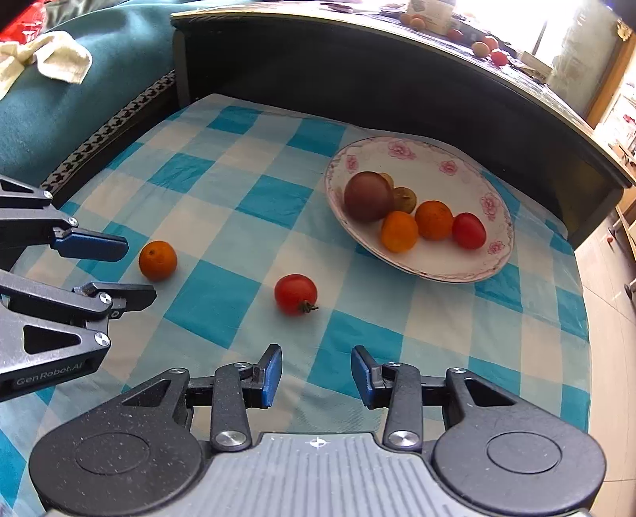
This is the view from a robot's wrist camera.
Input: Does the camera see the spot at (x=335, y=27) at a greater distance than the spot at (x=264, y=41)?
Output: no
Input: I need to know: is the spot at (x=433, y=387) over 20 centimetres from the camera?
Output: no
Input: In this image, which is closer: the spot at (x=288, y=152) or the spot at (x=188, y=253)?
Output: spot at (x=188, y=253)
